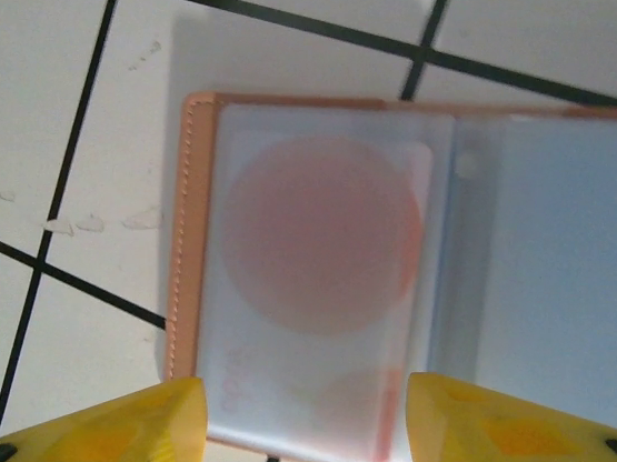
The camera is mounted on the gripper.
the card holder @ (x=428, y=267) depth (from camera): 11.3 centimetres
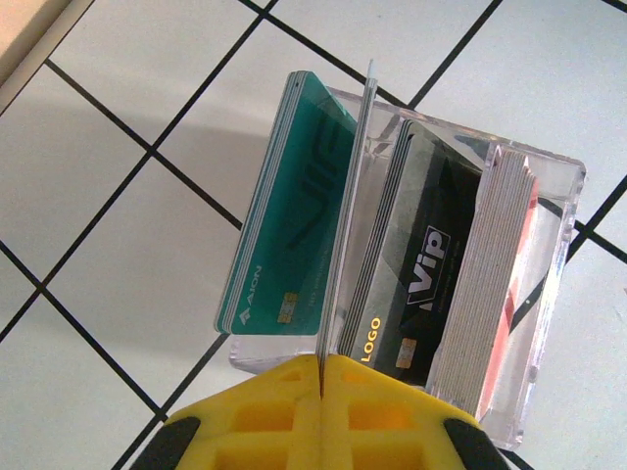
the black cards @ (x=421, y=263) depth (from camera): 13.5 centimetres
